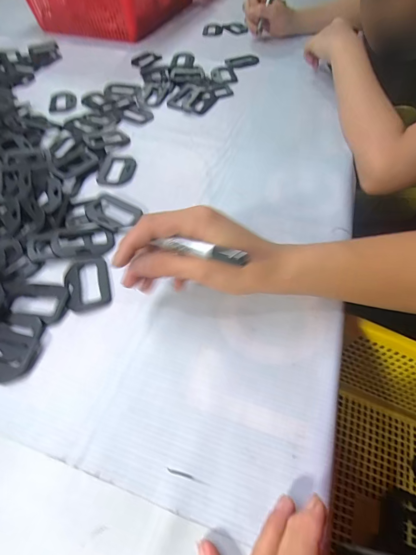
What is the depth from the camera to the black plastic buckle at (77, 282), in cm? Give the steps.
Edges: (85, 260), (85, 312)
True size parallel to the image plane ~ 5.0 cm
Apparent size = 312 - 260 = 52 px
Focal length ~ 330 px
Distance from the camera = focal length * true size / apparent size = 330 * 5.0 / 52 = 31.7 cm
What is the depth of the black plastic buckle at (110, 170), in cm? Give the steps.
Edges: (98, 171), (135, 171)
True size parallel to the image plane ~ 4.8 cm
Apparent size = 135 - 98 = 37 px
Distance from the camera = focal length * true size / apparent size = 330 * 4.8 / 37 = 42.8 cm
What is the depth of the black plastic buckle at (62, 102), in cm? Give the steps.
Edges: (49, 102), (76, 102)
True size parallel to the image plane ~ 4.4 cm
Apparent size = 76 - 49 = 27 px
Distance from the camera = focal length * true size / apparent size = 330 * 4.4 / 27 = 53.8 cm
